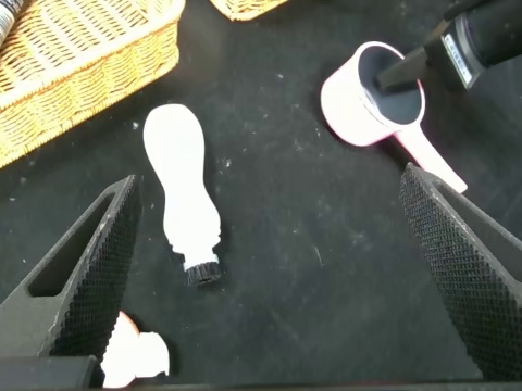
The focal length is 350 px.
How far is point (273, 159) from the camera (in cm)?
33.2
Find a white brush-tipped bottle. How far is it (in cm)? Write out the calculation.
Location: (173, 131)
Edge pixels: (166, 104), (202, 282)
Span in the image = √((202 − 166)² + (282 − 104)²) = 182 px
Actual span ≈ 14.7 cm
Depth = focal length × actual span ÷ span in the image = 350 × 14.7 ÷ 182 = 28.3 cm
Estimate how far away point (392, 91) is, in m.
0.321
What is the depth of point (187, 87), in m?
0.344
